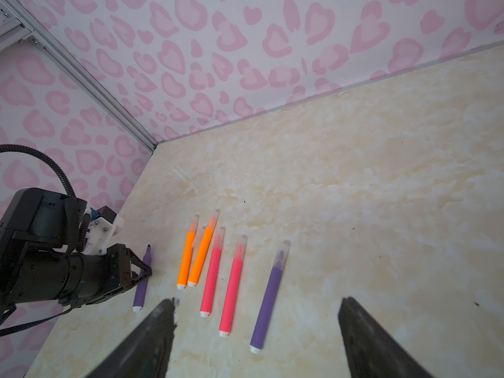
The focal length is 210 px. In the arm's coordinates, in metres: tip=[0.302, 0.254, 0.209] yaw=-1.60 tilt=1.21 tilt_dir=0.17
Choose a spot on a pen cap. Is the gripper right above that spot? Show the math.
Pen cap: at (283, 247)
Going straight down, the gripper lands at: (336, 349)
Error right in the picture ≈ -0.048 m
Error up in the picture ≈ 0.121 m
Picture right, in the arm's axes = (cos(yaw), sin(yaw)) = (cos(-1.60), sin(-1.60)) = (-0.029, -1.000)
Picture up, in the arm's axes = (-sin(yaw), cos(yaw)) = (1.000, -0.029)
Move = error right * picture right + error up * picture up = -0.048 * (-0.029, -1.000) + 0.121 * (1.000, -0.029) = (0.122, 0.044) m
Target = tip + move = (0.302, 0.254) + (0.122, 0.044) = (0.424, 0.298) m
Length of the move = sqrt(0.122^2 + 0.044^2) = 0.130 m
Lined up (within 0.02 m)? 0.130 >= 0.02, so no
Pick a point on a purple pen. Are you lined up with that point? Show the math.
Purple pen: at (258, 337)
Going straight down, the gripper lands at: (336, 349)
Error right in the picture ≈ -0.091 m
Error up in the picture ≈ 0.014 m
Picture right, in the arm's axes = (cos(yaw), sin(yaw)) = (cos(-1.60), sin(-1.60)) = (-0.029, -1.000)
Picture up, in the arm's axes = (-sin(yaw), cos(yaw)) = (1.000, -0.029)
Move = error right * picture right + error up * picture up = -0.091 * (-0.029, -1.000) + 0.014 * (1.000, -0.029) = (0.017, 0.091) m
Target = tip + move = (0.302, 0.254) + (0.017, 0.091) = (0.319, 0.345) m
Length of the move = sqrt(0.017^2 + 0.091^2) = 0.093 m
Lined up (within 0.02 m)? 0.093 >= 0.02, so no
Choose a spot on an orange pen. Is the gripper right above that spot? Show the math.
Orange pen: at (195, 273)
Going straight down, the gripper lands at: (336, 349)
Error right in the picture ≈ -0.206 m
Error up in the picture ≈ 0.107 m
Picture right, in the arm's axes = (cos(yaw), sin(yaw)) = (cos(-1.60), sin(-1.60)) = (-0.029, -1.000)
Picture up, in the arm's axes = (-sin(yaw), cos(yaw)) = (1.000, -0.029)
Move = error right * picture right + error up * picture up = -0.206 * (-0.029, -1.000) + 0.107 * (1.000, -0.029) = (0.113, 0.203) m
Target = tip + move = (0.302, 0.254) + (0.113, 0.203) = (0.415, 0.457) m
Length of the move = sqrt(0.113^2 + 0.203^2) = 0.232 m
Lined up (within 0.02 m)? 0.232 >= 0.02, so no
